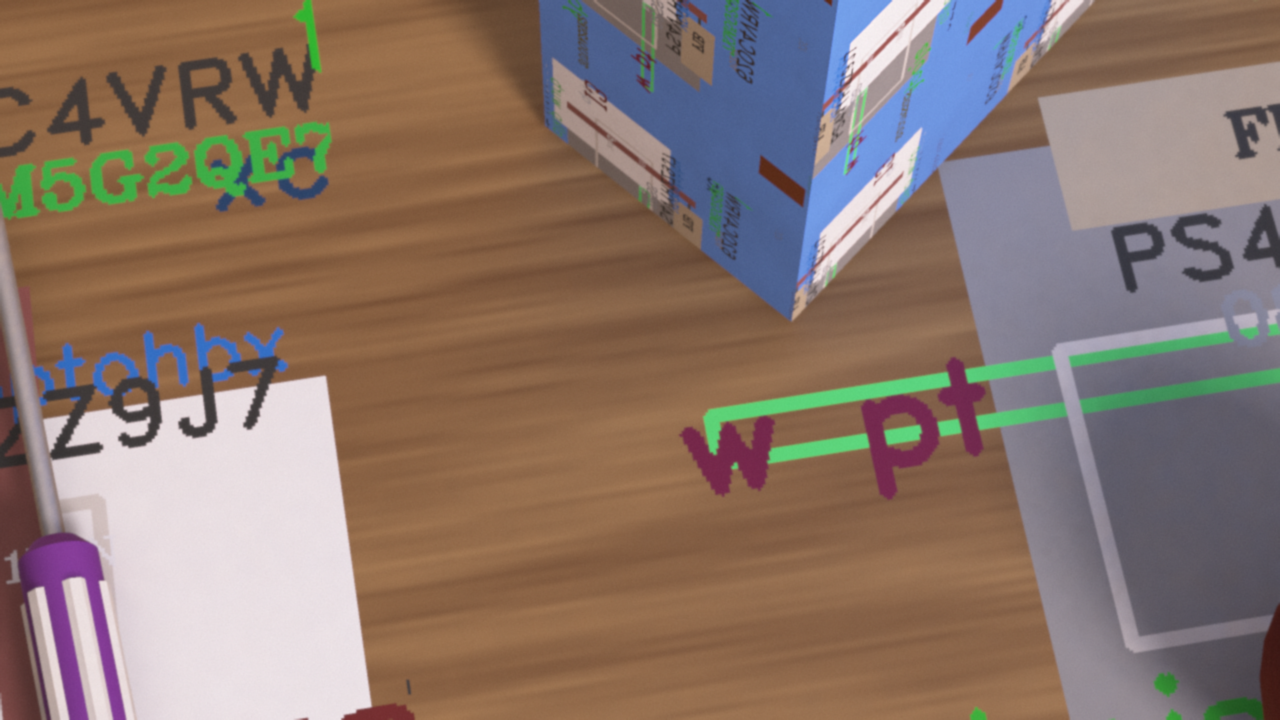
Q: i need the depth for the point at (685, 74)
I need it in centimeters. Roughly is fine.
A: 45 centimeters
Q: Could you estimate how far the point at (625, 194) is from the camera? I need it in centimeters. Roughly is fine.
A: 51 centimeters
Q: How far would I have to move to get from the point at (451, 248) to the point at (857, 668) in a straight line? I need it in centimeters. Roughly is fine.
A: 11 centimeters
